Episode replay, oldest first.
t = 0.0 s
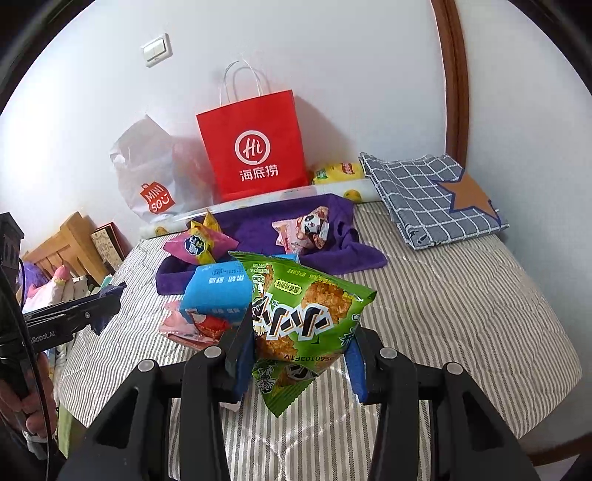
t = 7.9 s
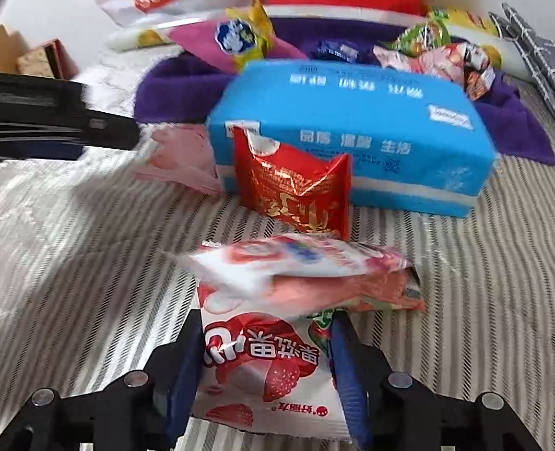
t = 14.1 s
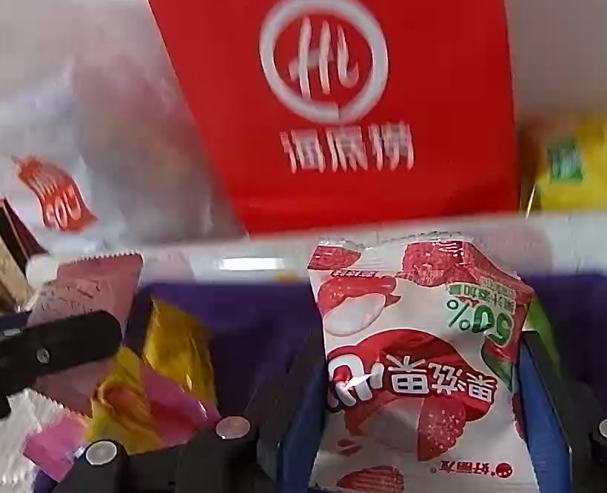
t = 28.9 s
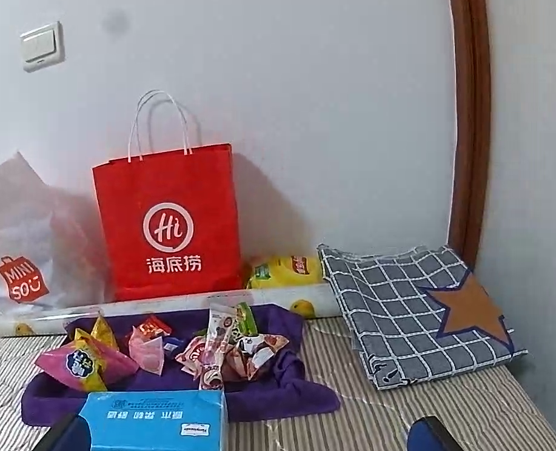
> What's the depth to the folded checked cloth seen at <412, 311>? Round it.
around 54cm
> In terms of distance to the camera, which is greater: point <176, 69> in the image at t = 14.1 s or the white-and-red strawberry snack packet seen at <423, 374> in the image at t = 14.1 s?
point <176, 69> in the image at t = 14.1 s
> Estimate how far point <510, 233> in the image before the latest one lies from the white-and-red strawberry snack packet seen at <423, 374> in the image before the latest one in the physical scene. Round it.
around 19cm
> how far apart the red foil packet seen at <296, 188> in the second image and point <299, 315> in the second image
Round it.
around 7cm
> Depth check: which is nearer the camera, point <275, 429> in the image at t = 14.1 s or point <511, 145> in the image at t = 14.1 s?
point <275, 429> in the image at t = 14.1 s
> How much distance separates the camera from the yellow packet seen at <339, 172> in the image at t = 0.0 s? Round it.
around 55cm
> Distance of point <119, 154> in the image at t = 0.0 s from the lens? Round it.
around 37cm
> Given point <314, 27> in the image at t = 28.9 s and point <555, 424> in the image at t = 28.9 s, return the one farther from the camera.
point <314, 27> in the image at t = 28.9 s
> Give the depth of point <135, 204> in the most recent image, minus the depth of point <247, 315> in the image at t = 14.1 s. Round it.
26cm
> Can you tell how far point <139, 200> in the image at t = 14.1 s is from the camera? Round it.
around 37cm
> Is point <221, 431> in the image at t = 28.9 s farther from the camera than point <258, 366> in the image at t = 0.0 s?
yes
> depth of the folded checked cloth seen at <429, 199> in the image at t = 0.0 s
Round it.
around 41cm
